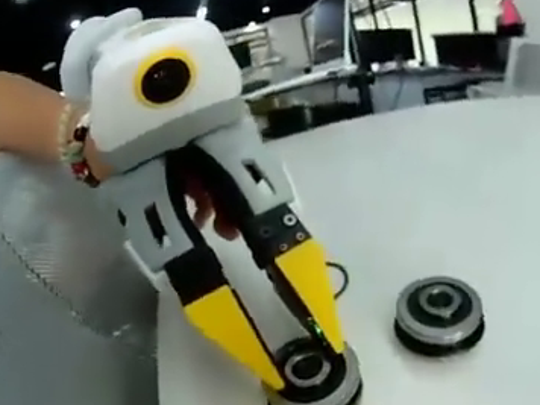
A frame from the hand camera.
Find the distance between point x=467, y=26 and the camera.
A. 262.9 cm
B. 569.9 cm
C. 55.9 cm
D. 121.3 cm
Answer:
A
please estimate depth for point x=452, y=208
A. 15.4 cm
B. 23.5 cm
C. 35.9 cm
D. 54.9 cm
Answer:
B
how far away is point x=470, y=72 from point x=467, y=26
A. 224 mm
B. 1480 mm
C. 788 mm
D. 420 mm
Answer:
B
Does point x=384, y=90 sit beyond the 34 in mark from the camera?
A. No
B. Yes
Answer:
B
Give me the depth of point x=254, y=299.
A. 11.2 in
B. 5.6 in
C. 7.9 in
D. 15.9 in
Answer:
C
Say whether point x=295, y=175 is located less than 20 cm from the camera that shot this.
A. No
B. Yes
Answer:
A
